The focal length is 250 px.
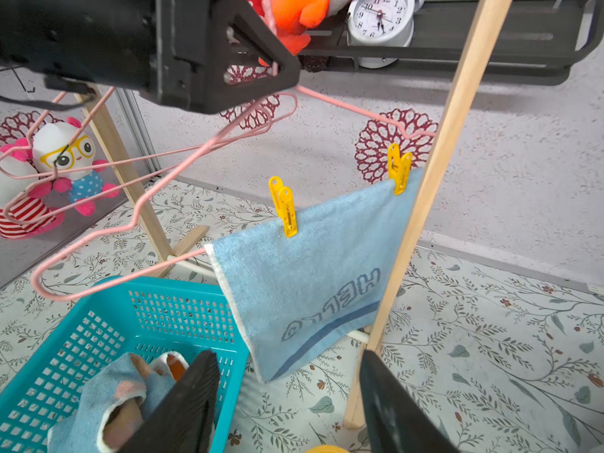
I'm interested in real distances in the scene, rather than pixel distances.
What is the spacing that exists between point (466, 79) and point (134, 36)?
189 mm

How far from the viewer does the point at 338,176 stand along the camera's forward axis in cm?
62.2

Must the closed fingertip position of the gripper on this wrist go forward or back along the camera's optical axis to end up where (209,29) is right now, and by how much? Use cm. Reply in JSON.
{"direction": "forward", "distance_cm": 2.6}

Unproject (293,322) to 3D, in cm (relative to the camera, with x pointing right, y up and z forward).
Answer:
(-1.0, -10.3, 29.2)

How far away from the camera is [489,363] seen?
401mm

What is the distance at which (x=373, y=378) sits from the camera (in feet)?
0.272

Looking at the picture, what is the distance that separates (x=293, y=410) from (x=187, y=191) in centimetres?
59.6

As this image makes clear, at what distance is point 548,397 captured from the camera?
370 mm

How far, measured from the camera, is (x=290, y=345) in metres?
0.309

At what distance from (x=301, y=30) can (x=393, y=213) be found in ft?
0.862

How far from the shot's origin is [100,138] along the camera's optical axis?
1.143 ft

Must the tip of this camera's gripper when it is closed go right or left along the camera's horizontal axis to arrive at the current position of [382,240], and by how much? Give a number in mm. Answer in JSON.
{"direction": "right", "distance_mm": 96}

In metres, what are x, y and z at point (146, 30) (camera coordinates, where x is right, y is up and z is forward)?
(-0.075, 0.088, 0.116)

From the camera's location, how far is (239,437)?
33.0 centimetres

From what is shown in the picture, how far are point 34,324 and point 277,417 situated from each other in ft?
1.540

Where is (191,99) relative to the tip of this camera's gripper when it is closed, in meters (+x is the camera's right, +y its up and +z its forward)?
(-0.055, 0.113, 0.038)

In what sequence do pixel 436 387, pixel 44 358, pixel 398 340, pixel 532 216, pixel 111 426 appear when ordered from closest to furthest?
pixel 111 426
pixel 44 358
pixel 436 387
pixel 398 340
pixel 532 216

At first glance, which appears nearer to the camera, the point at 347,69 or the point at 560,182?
the point at 347,69

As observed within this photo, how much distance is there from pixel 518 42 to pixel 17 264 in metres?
0.973

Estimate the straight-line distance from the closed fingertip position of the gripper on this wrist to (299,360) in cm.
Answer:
27.9

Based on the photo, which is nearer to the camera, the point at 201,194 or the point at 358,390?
the point at 358,390

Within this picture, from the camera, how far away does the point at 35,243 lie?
56.0 centimetres

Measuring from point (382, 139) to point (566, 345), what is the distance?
1.416ft

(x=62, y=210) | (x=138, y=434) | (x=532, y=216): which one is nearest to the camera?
(x=138, y=434)

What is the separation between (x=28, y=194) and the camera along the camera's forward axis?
0.497 meters

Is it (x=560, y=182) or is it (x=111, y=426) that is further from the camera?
(x=560, y=182)

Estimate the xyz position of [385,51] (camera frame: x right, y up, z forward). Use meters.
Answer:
(0.106, 0.209, 0.328)
